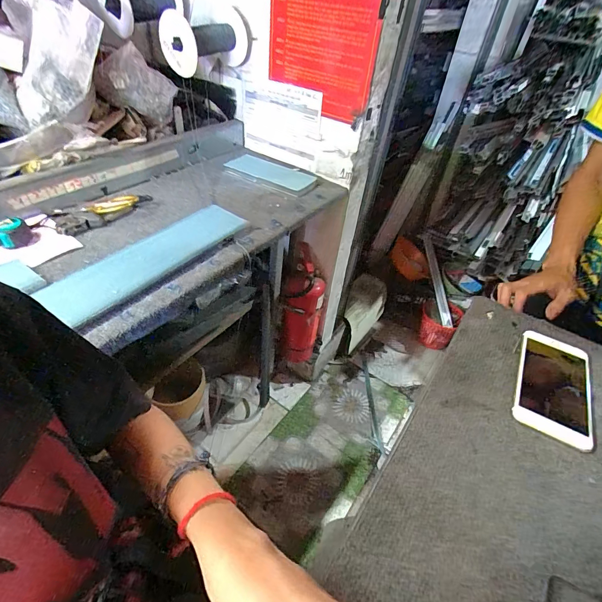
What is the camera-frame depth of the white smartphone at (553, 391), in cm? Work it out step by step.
Edge pixels: (524, 332), (591, 452)
Physical size across the view: about 16.3 cm
Size in pixels = sqrt((591 - 524)^2 + (452 - 332)^2) = 137 px
Focal length: about 350 px
Depth = focal length * physical size / size in pixels = 350 * 16.3 / 137 = 41.6 cm
